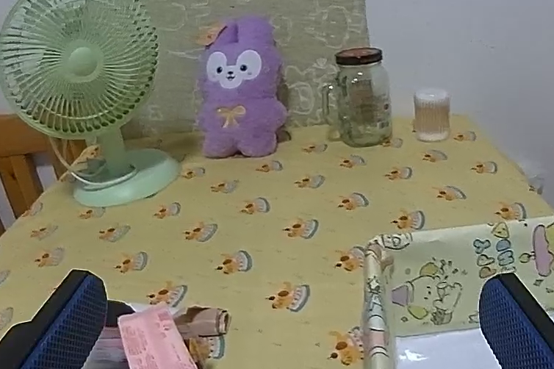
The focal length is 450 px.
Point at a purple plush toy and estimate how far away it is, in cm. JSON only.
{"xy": [240, 117], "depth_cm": 68.3}
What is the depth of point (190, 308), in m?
0.350
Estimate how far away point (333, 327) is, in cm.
34.3
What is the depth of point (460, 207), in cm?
48.3
